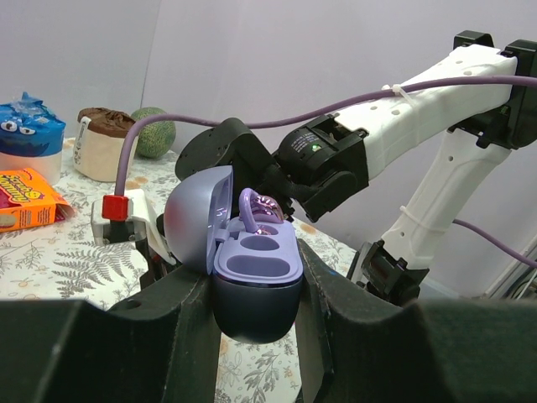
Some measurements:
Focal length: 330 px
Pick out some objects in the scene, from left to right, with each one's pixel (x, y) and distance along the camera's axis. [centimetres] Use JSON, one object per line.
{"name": "blue plastic bag", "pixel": [28, 128], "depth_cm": 51.3}
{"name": "beige container", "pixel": [101, 133], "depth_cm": 61.1}
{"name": "green melon", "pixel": [155, 139], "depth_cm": 77.3}

